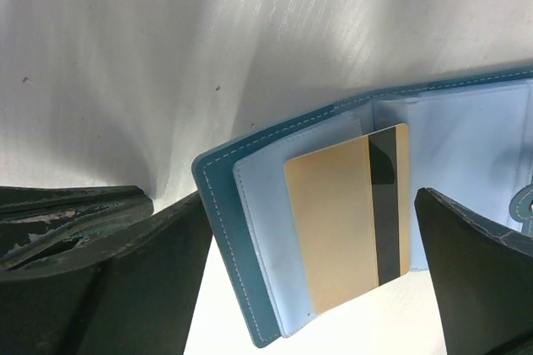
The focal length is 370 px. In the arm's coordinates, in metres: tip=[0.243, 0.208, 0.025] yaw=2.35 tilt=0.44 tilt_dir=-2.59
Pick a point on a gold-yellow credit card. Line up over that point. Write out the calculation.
Gold-yellow credit card: at (346, 180)
Where the gripper would land: (314, 194)
Offset right in the picture ~ 0.011 m
Offset up in the picture ~ 0.011 m
Picture right, in the arm's axes = (cos(yaw), sin(yaw)) = (cos(2.35), sin(2.35)) = (-0.703, 0.711)
Picture up, in the arm's axes = (-sin(yaw), cos(yaw)) = (-0.711, -0.703)
Move = offset right * picture right + offset up * picture up = 0.011 * (-0.703, 0.711) + 0.011 * (-0.711, -0.703) = (-0.016, 0.000) m
New position = tip + move = (0.243, 0.208) + (-0.016, 0.000) = (0.227, 0.208) m
Distance to move = sqrt((-0.016)**2 + 0.000**2) = 0.016 m
Already lined up (within 0.02 m)? 0.016 < 0.02, so yes
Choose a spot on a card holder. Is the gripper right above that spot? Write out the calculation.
Card holder: at (477, 118)
Where the gripper would land: (314, 194)
Offset right in the picture ~ 0.068 m
Offset up in the picture ~ 0.028 m
Picture right, in the arm's axes = (cos(yaw), sin(yaw)) = (cos(2.35), sin(2.35)) = (-0.703, 0.711)
Picture up, in the arm's axes = (-sin(yaw), cos(yaw)) = (-0.711, -0.703)
Move = offset right * picture right + offset up * picture up = 0.068 * (-0.703, 0.711) + 0.028 * (-0.711, -0.703) = (-0.068, 0.029) m
New position = tip + move = (0.243, 0.208) + (-0.068, 0.029) = (0.175, 0.237) m
Distance to move = sqrt((-0.068)**2 + 0.029**2) = 0.074 m
Lined up (within 0.02 m)? 0.074 >= 0.02, so no
